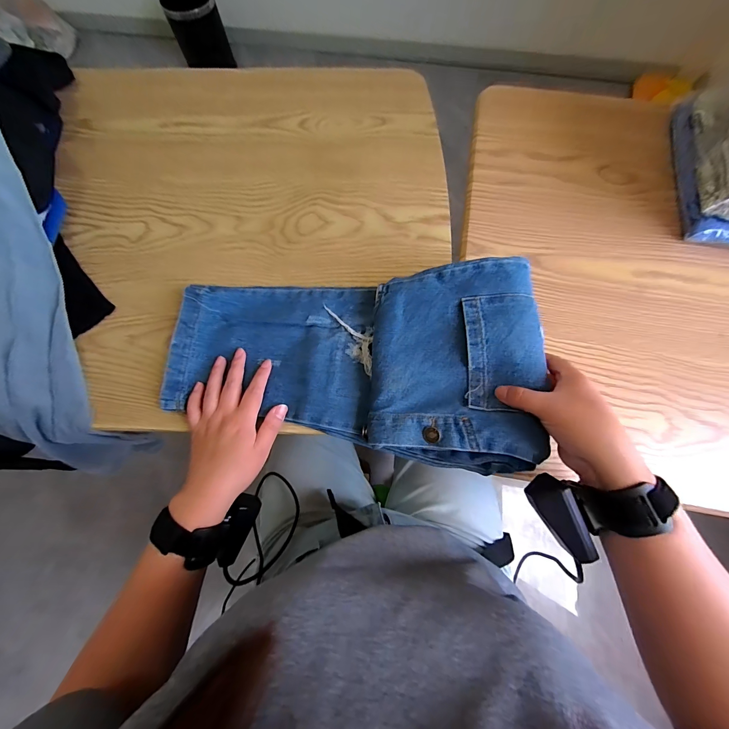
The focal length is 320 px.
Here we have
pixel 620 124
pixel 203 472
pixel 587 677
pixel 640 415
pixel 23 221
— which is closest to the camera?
pixel 587 677

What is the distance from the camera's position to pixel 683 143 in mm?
447

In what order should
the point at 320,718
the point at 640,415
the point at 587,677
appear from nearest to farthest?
the point at 320,718, the point at 587,677, the point at 640,415

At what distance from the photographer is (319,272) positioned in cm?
42.0

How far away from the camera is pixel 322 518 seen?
502mm

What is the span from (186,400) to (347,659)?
293 mm

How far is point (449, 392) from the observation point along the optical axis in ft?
1.098

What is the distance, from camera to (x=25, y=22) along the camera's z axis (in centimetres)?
161.8

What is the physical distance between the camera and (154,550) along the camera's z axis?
284mm

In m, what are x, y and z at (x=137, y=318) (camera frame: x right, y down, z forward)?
(-0.290, -0.058, 0.406)

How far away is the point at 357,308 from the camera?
1.293 ft

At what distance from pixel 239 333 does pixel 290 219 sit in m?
0.181

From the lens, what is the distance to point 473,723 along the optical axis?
158mm

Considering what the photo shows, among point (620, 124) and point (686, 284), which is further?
point (620, 124)

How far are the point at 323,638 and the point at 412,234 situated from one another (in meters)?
0.430

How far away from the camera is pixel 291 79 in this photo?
1.763 feet

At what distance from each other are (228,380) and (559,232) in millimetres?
473

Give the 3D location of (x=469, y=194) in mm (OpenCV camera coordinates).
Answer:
(149, -241, 452)

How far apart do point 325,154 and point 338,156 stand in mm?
19

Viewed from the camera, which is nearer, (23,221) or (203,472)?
(203,472)

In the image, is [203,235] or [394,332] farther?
[203,235]

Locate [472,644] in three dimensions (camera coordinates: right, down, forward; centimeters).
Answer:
(6.5, 16.9, 19.2)

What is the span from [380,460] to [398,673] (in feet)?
2.816
